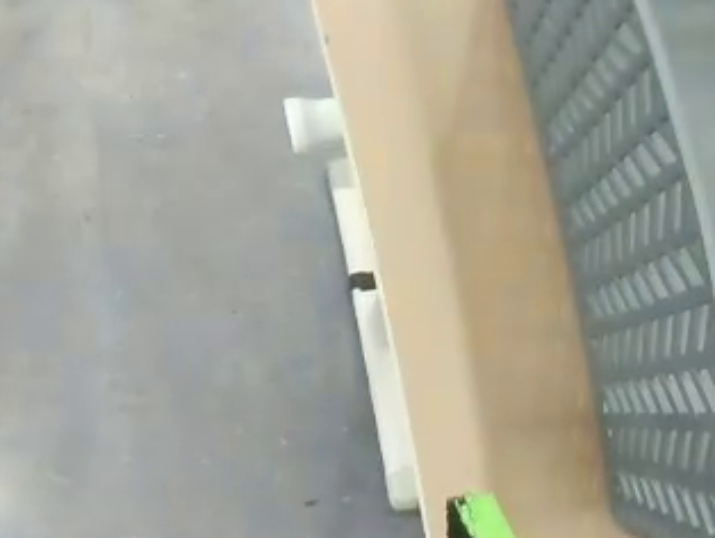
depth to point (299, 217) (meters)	1.217
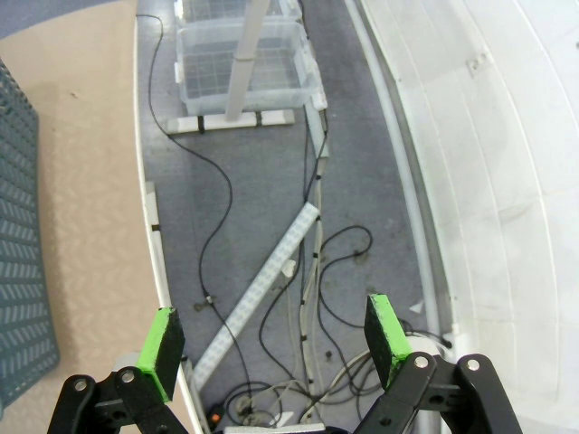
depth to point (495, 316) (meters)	1.016
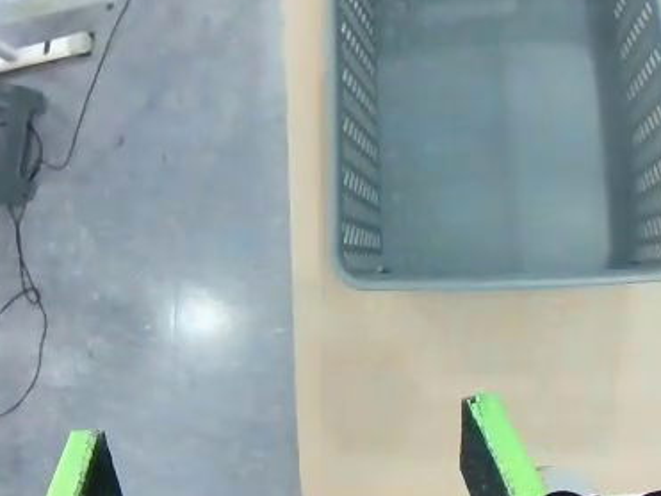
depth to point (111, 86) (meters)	1.631
